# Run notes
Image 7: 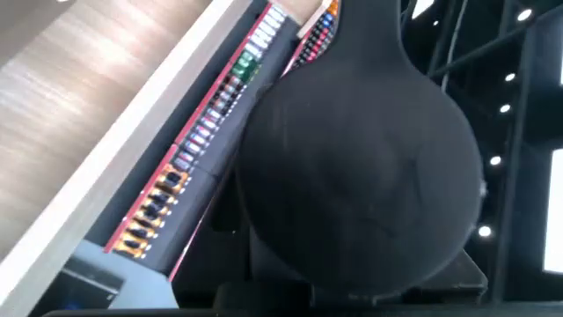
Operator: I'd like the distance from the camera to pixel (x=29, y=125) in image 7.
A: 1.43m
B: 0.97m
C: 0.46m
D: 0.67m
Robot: C
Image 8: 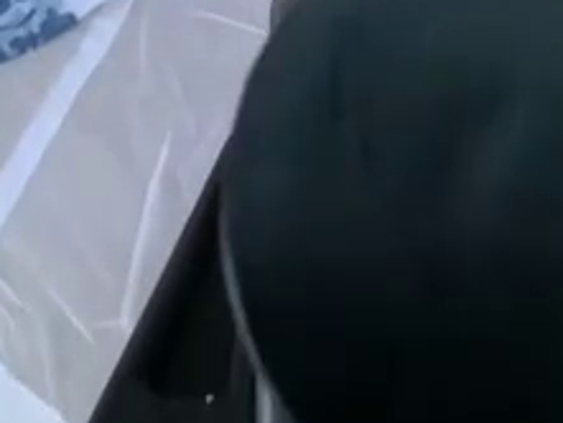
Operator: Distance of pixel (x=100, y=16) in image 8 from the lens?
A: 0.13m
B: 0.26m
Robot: B
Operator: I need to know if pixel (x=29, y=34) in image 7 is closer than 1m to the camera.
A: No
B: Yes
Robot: B
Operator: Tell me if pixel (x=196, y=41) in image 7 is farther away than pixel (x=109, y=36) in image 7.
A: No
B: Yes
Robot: A
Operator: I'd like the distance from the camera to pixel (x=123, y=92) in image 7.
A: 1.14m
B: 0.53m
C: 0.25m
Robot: B
